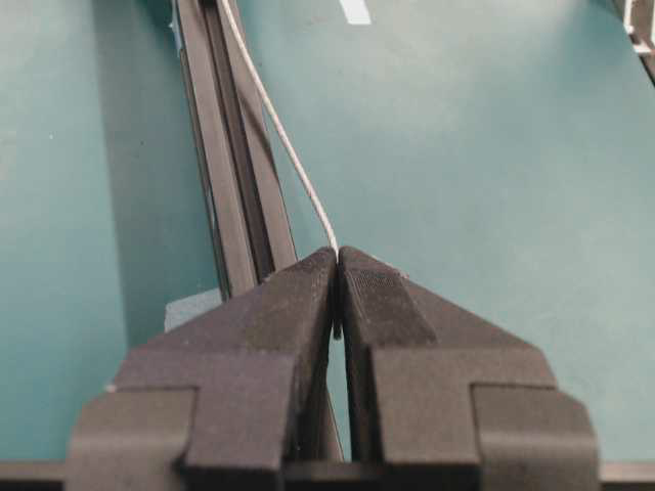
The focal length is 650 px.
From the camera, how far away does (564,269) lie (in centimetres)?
23.6

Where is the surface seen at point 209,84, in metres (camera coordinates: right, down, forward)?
(-0.033, -0.048, 0.199)

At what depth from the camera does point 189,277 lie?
20.4 centimetres

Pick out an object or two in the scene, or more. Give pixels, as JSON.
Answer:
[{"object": "wire", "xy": [286, 139]}]

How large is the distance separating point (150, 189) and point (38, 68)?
65 mm

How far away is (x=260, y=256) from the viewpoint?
176 mm

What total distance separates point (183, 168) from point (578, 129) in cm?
16.4

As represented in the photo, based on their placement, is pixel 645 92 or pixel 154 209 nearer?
pixel 154 209

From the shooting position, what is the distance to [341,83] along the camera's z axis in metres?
0.259

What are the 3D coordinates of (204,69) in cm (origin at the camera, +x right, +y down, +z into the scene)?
(-3.4, -5.3, 20.1)

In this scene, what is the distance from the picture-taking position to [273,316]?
0.270 feet

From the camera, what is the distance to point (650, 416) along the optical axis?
88 millimetres

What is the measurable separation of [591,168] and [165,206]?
6.65 inches

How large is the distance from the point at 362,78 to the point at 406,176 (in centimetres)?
4.8

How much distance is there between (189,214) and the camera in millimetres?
216

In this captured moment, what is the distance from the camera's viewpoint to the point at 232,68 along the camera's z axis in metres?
0.206

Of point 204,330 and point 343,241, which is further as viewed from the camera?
point 343,241

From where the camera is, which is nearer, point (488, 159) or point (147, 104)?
point (147, 104)
